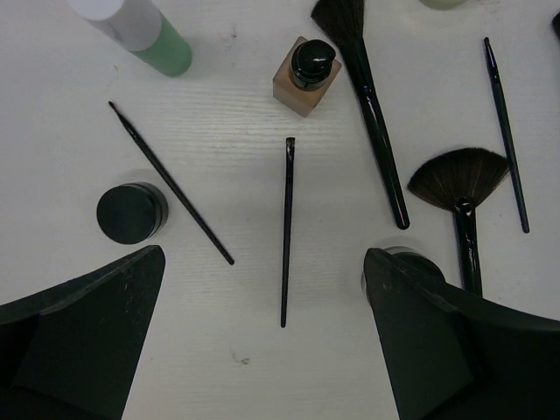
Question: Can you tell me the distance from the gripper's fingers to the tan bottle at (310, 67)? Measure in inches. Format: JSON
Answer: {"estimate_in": 3.9}

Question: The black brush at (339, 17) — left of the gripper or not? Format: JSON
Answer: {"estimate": false}

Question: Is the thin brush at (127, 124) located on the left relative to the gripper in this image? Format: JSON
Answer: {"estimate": true}

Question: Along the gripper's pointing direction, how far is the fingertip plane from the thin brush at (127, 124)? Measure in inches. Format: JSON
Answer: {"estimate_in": 5.6}

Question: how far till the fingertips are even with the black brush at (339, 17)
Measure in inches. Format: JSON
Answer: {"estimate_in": 7.3}

